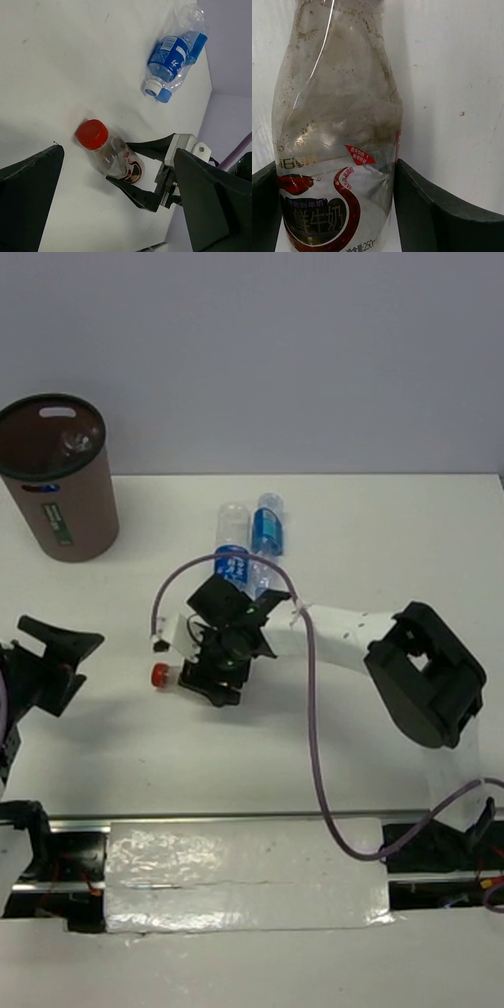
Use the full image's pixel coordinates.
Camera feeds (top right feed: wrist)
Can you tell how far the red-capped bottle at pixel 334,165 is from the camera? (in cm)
10.7

